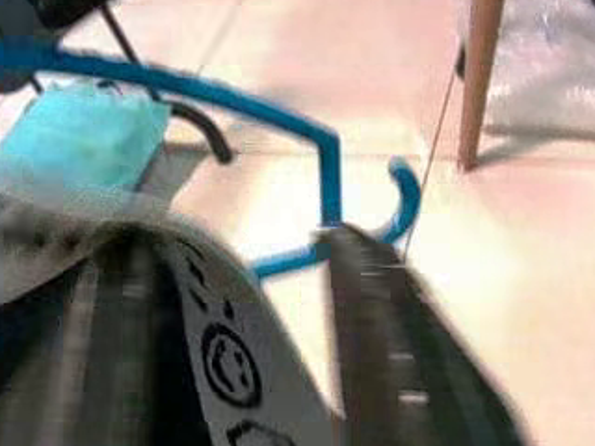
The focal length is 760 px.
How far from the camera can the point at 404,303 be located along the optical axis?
90 mm

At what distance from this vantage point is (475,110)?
98.3 centimetres

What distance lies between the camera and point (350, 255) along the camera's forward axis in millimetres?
99

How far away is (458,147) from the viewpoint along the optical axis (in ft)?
3.45

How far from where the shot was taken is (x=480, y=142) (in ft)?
3.44

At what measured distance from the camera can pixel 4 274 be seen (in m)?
0.09

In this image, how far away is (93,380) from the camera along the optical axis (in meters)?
0.08

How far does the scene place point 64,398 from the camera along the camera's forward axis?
7.4cm
